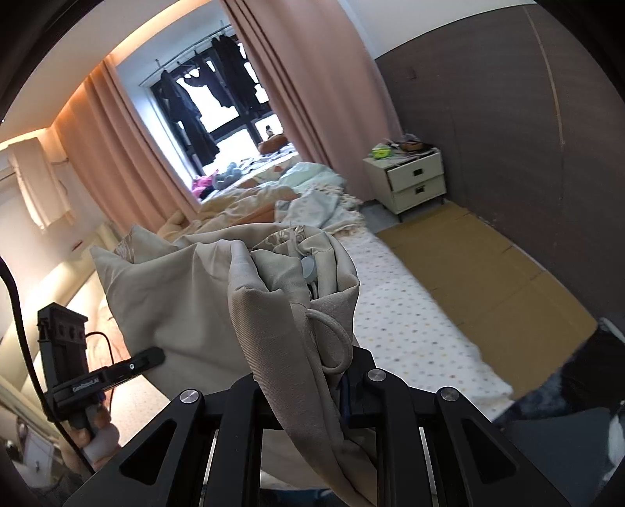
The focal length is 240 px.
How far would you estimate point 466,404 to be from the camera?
0.064 metres

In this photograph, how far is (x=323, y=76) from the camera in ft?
4.232

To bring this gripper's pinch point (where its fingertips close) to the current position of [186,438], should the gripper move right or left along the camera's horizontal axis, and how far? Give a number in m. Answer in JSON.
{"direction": "left", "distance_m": 0.038}

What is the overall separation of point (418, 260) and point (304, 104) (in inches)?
50.18

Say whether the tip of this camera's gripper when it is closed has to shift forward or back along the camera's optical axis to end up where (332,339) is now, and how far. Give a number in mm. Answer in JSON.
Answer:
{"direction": "back", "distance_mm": 29}

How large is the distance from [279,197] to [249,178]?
849 millimetres

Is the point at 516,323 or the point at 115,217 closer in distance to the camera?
the point at 516,323

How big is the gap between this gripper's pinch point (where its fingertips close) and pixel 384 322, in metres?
0.436

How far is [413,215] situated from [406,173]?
35.2 centimetres

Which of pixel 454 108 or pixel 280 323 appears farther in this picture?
pixel 454 108

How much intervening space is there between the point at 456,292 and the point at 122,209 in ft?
8.276

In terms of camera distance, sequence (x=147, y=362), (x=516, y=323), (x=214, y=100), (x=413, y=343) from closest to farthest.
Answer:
1. (x=147, y=362)
2. (x=413, y=343)
3. (x=516, y=323)
4. (x=214, y=100)

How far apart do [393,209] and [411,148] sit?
444mm

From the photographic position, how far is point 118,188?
147.6 cm

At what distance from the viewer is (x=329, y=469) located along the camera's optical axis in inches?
3.02

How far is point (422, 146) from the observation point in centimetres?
131.9

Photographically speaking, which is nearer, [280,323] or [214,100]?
[280,323]

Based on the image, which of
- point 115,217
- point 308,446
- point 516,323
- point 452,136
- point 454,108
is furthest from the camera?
point 115,217

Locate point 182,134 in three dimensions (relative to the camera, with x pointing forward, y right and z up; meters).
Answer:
(2.160, -1.550, 1.559)

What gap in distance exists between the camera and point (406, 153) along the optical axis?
137.3 centimetres

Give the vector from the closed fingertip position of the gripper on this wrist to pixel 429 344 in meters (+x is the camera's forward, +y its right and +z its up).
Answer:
(0.310, 0.230, -0.118)

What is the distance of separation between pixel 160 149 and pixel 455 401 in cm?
205.6

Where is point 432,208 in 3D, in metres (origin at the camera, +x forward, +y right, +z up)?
(1.559, 0.838, 0.432)

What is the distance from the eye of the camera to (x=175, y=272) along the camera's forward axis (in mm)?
208

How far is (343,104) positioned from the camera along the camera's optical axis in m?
1.433

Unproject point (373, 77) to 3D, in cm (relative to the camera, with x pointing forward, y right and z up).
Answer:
(133.8, 42.4, 143.0)

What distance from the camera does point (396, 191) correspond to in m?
1.412
